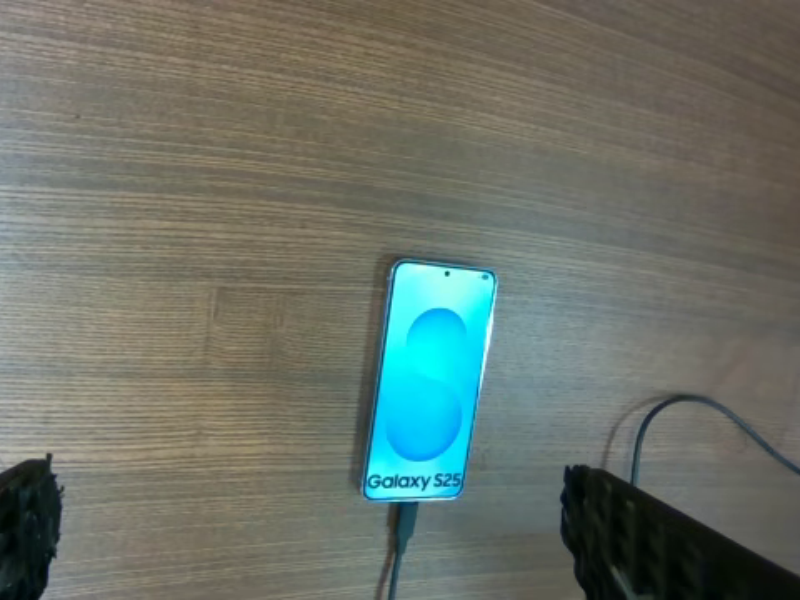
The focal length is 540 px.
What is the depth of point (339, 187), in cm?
30.1
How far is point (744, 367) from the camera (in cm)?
42.0
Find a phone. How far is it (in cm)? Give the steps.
Location: (440, 294)
Endpoints: (414, 500), (445, 264)
Size in the image = √((445 - 414)² + (500 - 264)²) = 238 px
Actual size ≈ 14.6 cm
Depth = focal length × actual size / size in the image = 540 × 14.6 / 238 = 33.1 cm
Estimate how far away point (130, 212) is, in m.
0.27
